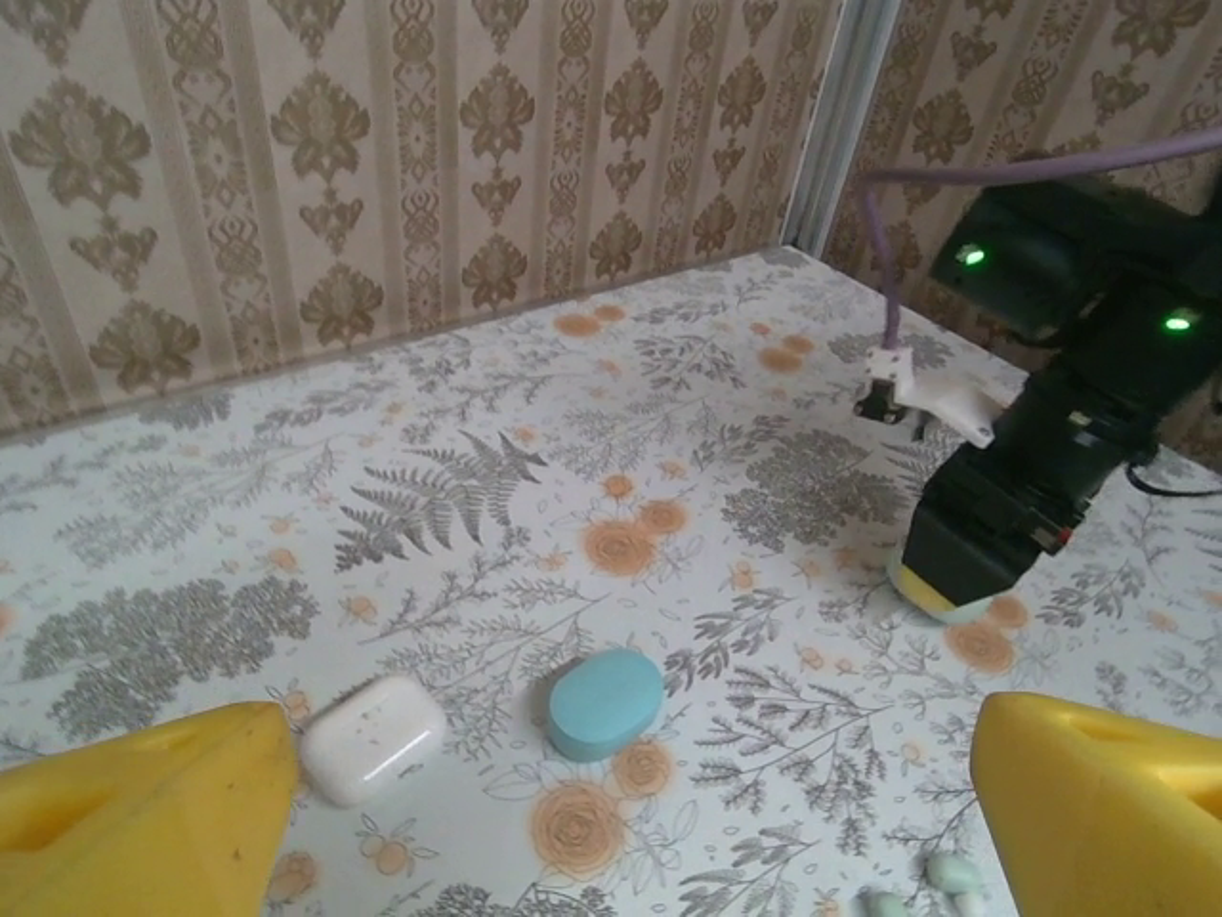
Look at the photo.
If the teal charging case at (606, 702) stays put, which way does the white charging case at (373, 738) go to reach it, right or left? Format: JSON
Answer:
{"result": "right"}
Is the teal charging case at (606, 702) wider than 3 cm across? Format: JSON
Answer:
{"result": true}
